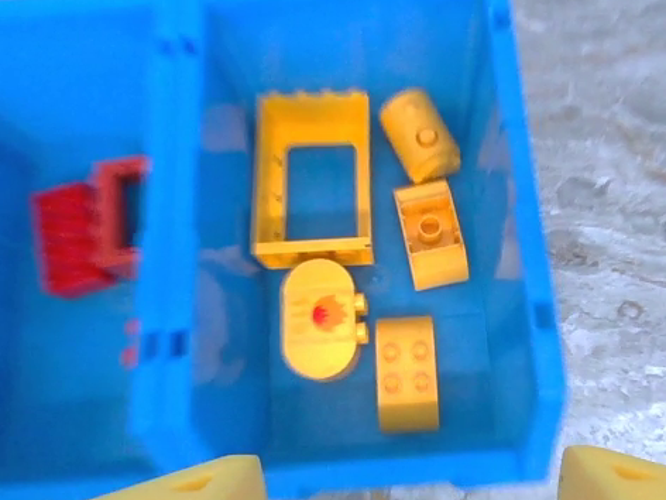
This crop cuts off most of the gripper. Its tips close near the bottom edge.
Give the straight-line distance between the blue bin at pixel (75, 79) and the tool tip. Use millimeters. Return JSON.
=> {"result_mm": 306}
